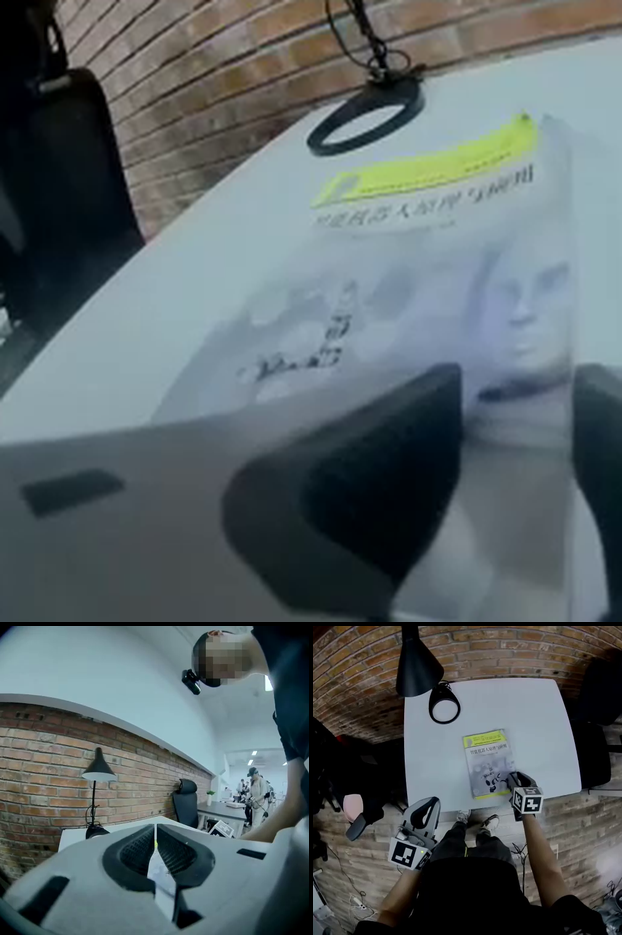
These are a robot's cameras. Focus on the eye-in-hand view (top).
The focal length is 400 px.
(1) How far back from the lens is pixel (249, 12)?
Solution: 60.2 cm or so.
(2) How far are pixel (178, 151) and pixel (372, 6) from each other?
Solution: Straight line: 67.3 cm.
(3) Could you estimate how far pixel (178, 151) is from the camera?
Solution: 101.4 cm from the camera.
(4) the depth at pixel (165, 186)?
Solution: I'd say 116.9 cm.
